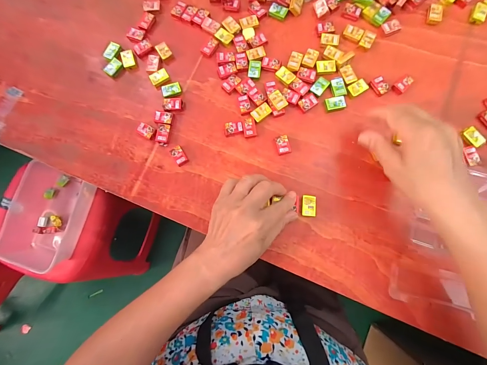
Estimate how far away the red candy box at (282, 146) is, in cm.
33.3
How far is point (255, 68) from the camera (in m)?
0.344
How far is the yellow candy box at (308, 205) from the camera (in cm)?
31.8
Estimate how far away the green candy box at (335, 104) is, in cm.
33.8
